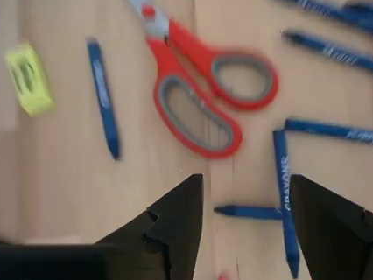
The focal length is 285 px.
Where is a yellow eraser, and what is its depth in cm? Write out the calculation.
Location: (28, 79)
Edge pixels: (13, 84), (45, 74)
Size in the image = √((45 - 13)² + (84 - 74)²) = 34 px
Actual size ≈ 2.4 cm
Distance from the camera = focal length × actual size / size in the image = 285 × 2.4 / 34 = 20.1 cm
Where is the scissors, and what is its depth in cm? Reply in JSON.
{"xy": [169, 61], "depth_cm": 19.2}
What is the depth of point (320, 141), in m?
0.181
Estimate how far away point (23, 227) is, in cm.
19.2
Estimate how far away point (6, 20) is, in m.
0.216
